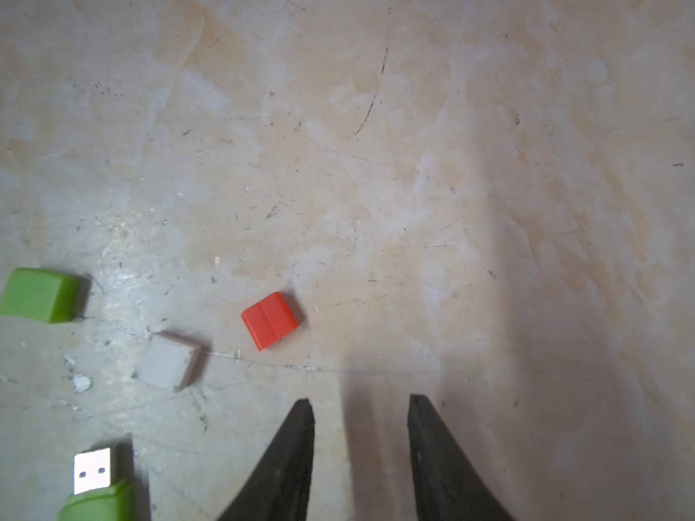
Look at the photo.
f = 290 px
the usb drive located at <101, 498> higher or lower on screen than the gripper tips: lower
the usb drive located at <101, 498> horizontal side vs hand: left
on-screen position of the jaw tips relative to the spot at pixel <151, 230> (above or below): below
